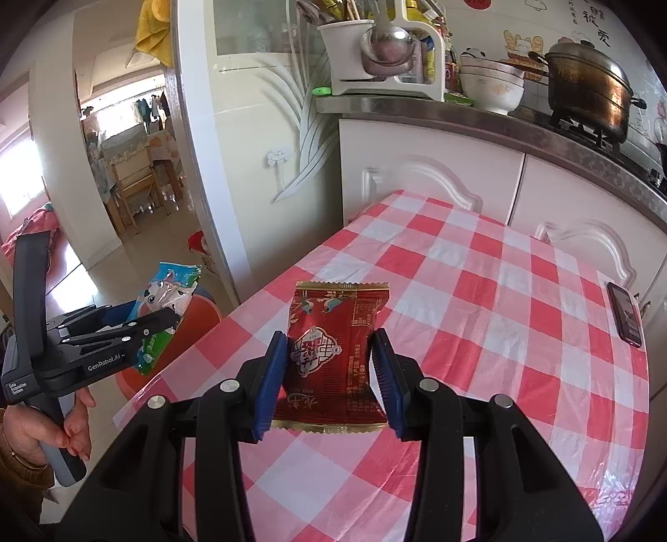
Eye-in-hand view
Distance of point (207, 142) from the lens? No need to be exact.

around 36 cm

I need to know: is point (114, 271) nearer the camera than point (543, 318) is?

no

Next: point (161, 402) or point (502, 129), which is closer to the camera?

point (161, 402)

